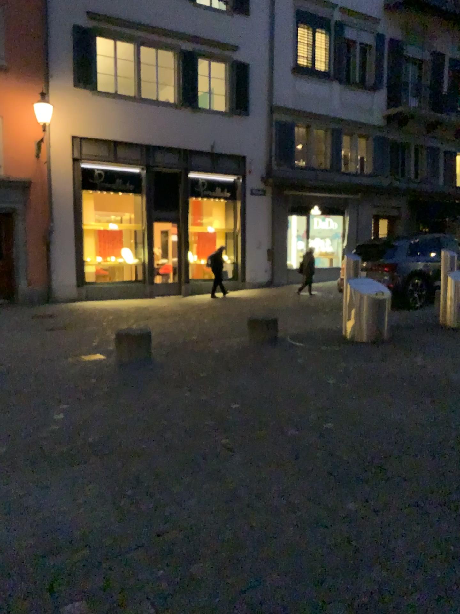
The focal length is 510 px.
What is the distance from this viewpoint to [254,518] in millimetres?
2590

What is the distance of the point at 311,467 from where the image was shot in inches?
126

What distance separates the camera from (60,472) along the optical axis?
323 cm

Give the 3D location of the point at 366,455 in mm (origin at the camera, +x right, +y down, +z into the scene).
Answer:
(903, 1020, 3371)

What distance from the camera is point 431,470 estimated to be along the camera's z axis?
3119 mm

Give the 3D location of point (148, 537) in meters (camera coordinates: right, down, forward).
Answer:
(-0.38, 1.12, 2.44)

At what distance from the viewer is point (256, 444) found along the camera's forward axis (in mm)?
3684

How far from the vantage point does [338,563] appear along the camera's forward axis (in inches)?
86.2

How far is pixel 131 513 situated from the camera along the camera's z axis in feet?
8.78

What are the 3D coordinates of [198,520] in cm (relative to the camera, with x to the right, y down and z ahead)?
(-15, 111, 258)

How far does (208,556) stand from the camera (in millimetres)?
2266

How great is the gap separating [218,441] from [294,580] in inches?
67.6

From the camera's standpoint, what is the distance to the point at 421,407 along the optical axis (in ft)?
14.1

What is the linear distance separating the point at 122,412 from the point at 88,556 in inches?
89.7

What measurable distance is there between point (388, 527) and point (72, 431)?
2.54 metres
